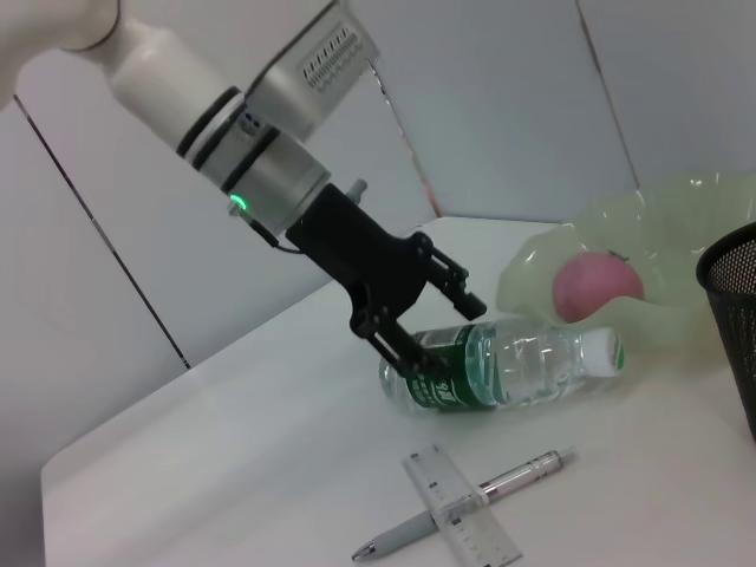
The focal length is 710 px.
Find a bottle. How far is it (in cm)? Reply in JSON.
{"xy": [510, 363], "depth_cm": 49.2}
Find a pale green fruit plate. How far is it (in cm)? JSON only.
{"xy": [663, 225], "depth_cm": 60.6}
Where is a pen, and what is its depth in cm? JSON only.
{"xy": [418, 526], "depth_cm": 43.2}
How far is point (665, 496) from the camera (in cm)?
37.9
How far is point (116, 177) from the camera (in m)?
0.851
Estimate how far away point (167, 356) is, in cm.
90.9
